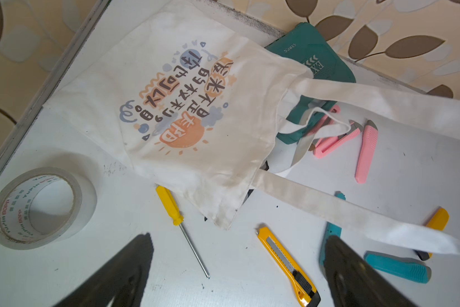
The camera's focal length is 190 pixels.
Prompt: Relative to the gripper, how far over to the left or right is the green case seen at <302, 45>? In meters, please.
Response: right by 0.151

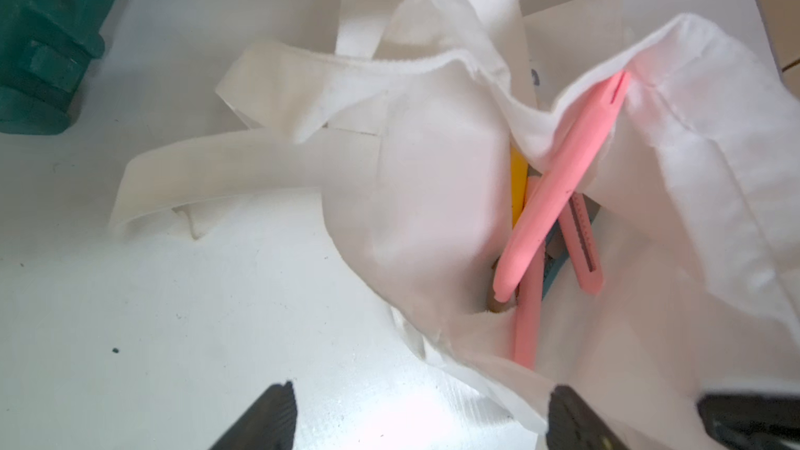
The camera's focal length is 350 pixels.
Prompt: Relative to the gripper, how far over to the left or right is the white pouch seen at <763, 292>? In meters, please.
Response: right by 0.108

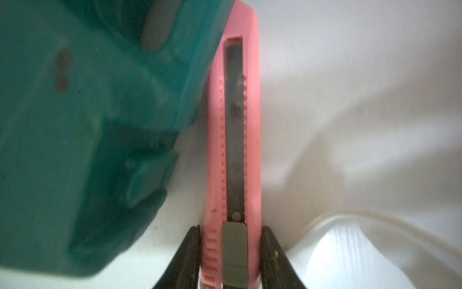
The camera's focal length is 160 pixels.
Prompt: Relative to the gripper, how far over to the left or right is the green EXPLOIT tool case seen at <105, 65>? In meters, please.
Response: left by 0.031

